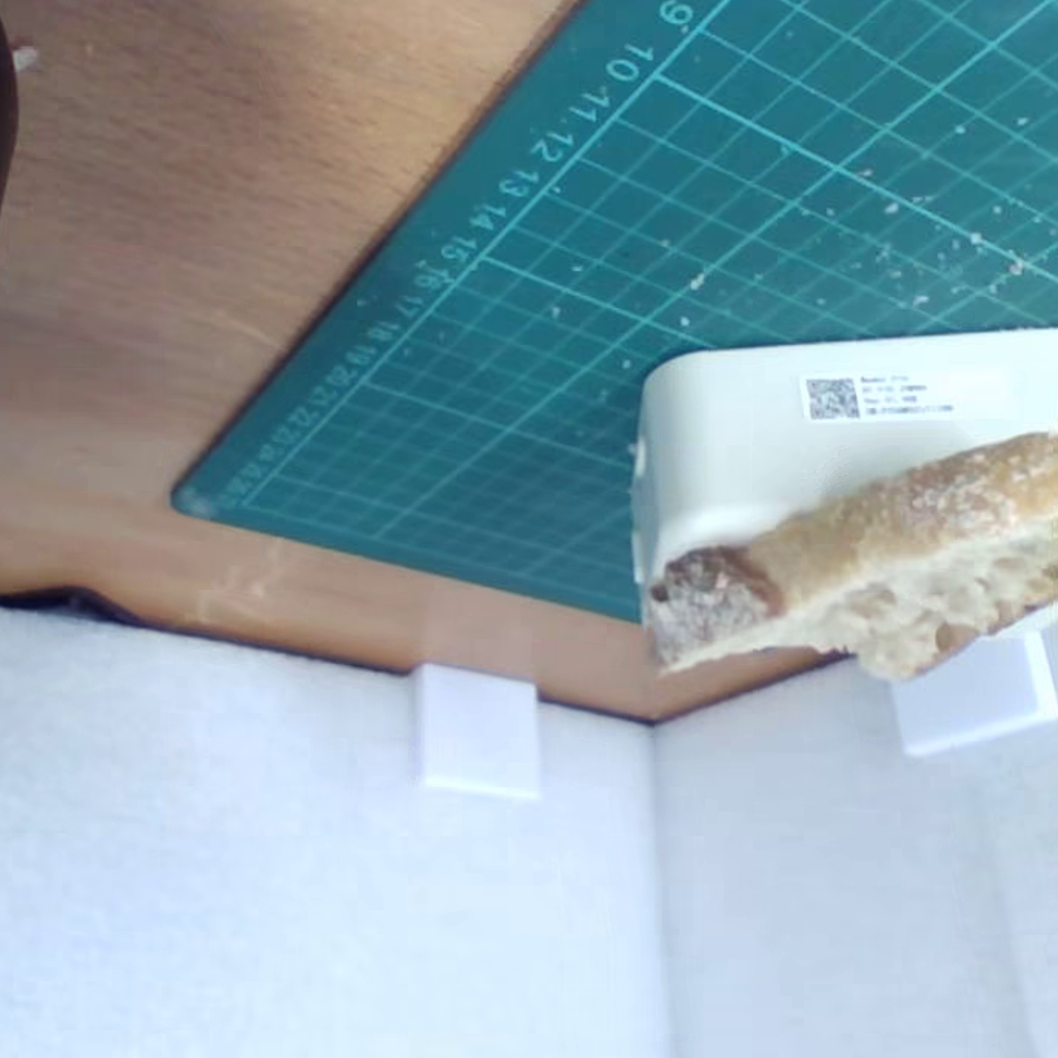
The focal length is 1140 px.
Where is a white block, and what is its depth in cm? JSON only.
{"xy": [472, 706], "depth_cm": 63.2}
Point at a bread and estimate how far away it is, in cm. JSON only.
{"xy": [793, 593], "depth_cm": 31.0}
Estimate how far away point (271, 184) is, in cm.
29.4
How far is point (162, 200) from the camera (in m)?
0.30
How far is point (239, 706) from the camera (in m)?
0.57
